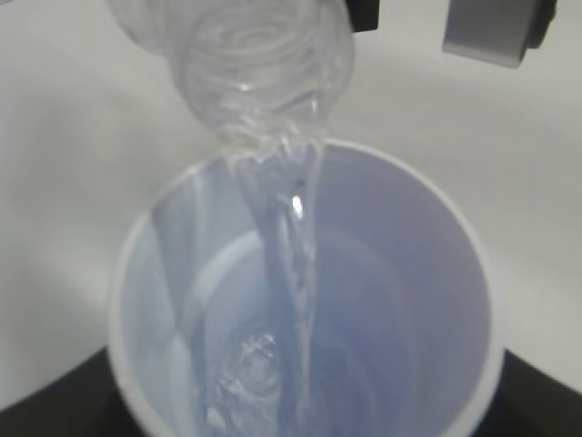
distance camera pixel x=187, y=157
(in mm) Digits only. 294
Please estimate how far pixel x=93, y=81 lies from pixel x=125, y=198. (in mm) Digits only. 126
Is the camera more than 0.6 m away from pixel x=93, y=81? no
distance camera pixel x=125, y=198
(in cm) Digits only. 27.0
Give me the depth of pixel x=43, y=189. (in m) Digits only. 0.272
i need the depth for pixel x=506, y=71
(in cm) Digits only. 37.4
